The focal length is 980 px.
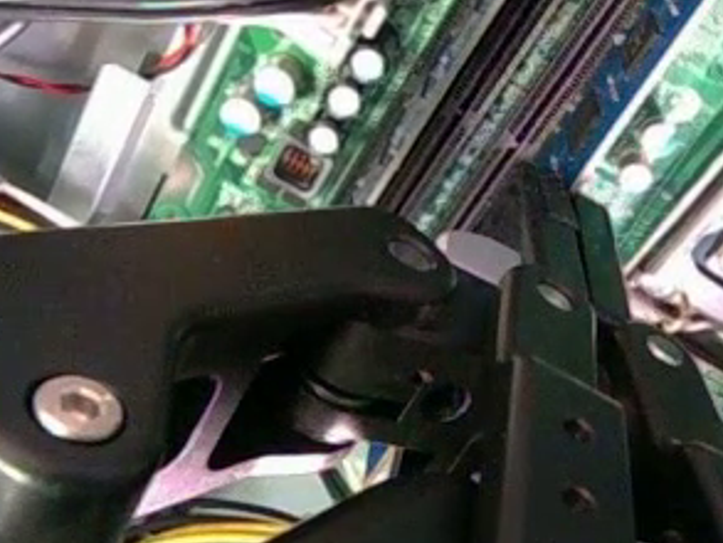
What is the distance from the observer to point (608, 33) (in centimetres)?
17.6

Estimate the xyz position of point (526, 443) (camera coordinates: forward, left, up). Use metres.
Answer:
(0.086, -0.015, -0.015)

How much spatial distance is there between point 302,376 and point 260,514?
0.122 meters

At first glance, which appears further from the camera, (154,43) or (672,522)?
(154,43)

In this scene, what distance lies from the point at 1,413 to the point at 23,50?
0.164 metres

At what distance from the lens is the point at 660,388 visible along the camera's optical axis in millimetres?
116

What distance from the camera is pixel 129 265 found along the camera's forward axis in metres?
0.093

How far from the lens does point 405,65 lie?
180 mm

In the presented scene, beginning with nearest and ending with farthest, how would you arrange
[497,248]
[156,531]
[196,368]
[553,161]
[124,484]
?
[124,484] < [196,368] < [497,248] < [553,161] < [156,531]

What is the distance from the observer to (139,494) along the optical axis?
0.247ft

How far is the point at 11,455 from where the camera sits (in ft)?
0.228

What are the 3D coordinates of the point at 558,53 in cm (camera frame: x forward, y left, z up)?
(17.9, -3.7, 4.0)

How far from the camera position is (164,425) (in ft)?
0.256

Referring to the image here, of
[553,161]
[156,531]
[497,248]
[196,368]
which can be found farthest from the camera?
[156,531]

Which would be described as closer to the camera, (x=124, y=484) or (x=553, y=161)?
(x=124, y=484)

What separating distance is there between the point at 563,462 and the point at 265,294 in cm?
3.4

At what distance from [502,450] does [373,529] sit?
14 mm

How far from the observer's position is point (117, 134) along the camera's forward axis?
8.42 inches

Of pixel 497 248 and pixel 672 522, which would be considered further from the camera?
pixel 497 248

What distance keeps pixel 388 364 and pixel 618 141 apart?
0.322ft

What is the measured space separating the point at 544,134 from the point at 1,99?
0.391ft

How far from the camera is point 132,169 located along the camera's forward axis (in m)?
0.221

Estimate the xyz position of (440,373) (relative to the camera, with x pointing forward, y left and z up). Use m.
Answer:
(0.111, -0.009, -0.012)
